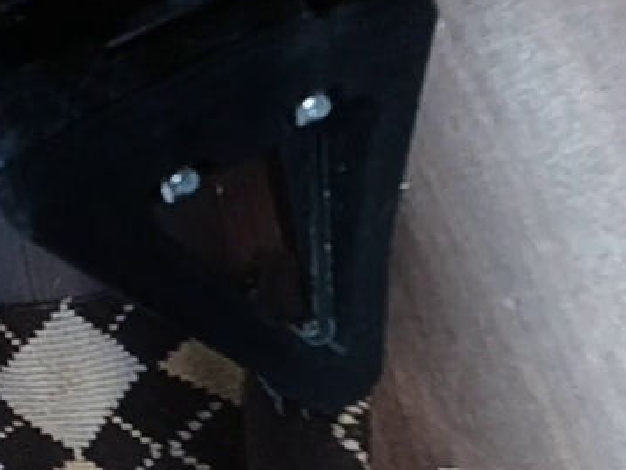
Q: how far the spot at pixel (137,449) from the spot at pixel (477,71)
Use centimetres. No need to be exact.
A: 12
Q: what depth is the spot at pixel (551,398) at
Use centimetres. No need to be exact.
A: 12
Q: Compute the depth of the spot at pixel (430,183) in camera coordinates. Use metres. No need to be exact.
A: 0.13
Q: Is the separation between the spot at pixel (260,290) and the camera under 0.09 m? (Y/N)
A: N
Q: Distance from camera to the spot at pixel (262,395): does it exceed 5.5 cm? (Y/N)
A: Y
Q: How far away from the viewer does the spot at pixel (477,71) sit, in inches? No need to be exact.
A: 5
